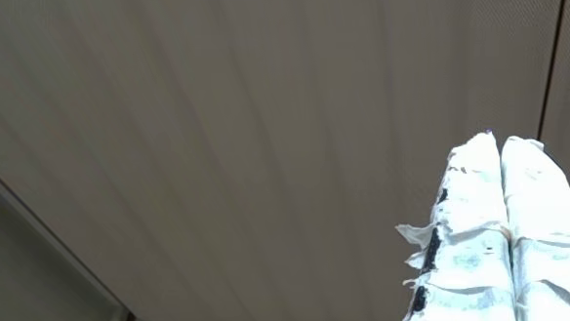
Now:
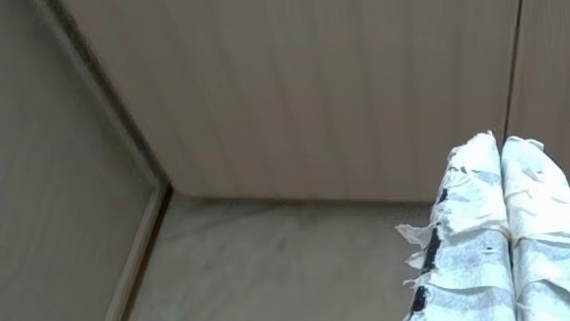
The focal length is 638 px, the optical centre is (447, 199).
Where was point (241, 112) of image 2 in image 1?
[205, 254]
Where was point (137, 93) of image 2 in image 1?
[80, 236]
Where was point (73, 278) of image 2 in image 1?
out of view
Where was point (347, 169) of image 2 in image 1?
[332, 303]
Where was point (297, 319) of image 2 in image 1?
out of view
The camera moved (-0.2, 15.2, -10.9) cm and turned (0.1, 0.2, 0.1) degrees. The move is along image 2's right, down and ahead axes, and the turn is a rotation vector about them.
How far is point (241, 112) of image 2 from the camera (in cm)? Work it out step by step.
Match in image 1: (205, 254)
Lens distortion: small
With the camera's turn undone = (205, 254) rotated by (-0.1, -0.2, -0.1) degrees = (203, 256)
Shift in y = 256 − 112 = 144 px
Pixels from centre = 256 − 199 = 57 px
Depth = (focal length × move down − pixels from centre × move ahead) ÷ shift = (638 × 15.2 − 57 × (-10.9)) ÷ 144 = (9697.6 − (-621.3)) ÷ 144 = 10318.9 ÷ 144 = 71.7 cm
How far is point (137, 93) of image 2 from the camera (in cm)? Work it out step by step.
Match in image 1: (80, 236)
Lens distortion: small
With the camera's turn undone = (80, 236) rotated by (-0.1, -0.2, -0.1) degrees = (77, 238)
Shift in y = 238 − 93 = 145 px
Pixels from centre = 238 − 199 = 39 px
Depth = (focal length × move down − pixels from centre × move ahead) ÷ shift = (638 × 15.2 − 39 × (-10.9)) ÷ 145 = (9697.6 − (-425.1)) ÷ 145 = 10122.7 ÷ 145 = 69.8 cm
